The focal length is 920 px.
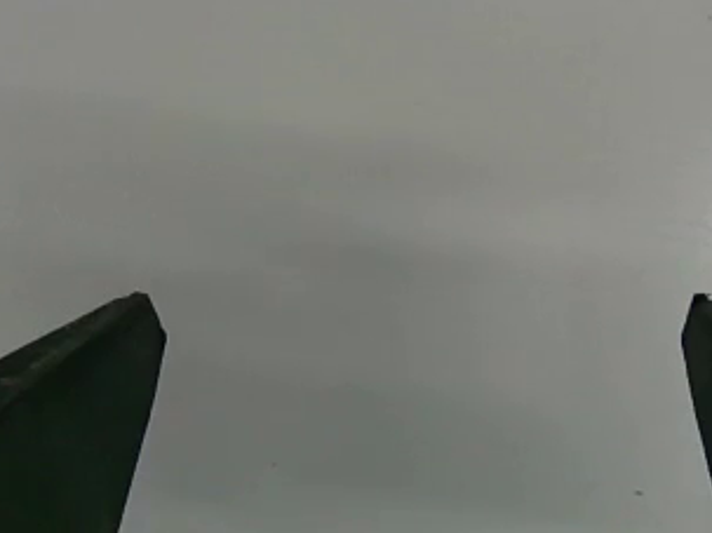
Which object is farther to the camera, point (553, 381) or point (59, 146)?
point (59, 146)

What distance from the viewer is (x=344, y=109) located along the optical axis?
290 millimetres

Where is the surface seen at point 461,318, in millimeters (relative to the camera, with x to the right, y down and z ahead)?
(33, 16, 281)

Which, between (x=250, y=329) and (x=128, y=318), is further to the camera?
(x=250, y=329)

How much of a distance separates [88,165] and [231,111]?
0.174ft

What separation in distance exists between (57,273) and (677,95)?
208 mm

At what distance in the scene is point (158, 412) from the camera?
0.310m

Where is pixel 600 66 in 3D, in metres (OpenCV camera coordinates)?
(0.073, -0.060, 0.267)

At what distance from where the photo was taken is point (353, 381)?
0.953 ft

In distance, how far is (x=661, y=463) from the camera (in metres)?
0.265

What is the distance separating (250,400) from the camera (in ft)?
0.985

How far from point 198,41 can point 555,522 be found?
0.618 feet

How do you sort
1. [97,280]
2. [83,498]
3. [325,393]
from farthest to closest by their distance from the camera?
[97,280]
[325,393]
[83,498]

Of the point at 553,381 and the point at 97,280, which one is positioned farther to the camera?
the point at 97,280

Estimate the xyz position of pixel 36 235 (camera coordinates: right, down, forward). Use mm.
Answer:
(-106, -11, 320)

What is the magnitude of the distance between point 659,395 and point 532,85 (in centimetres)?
10.0

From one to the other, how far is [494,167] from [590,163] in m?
0.029

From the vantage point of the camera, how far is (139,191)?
30.9cm

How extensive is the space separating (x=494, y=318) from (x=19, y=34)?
0.187 meters

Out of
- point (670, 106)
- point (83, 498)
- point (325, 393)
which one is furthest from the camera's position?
point (325, 393)

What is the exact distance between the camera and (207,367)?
304 millimetres

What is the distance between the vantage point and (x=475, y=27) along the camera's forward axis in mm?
277

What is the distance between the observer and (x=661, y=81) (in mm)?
262
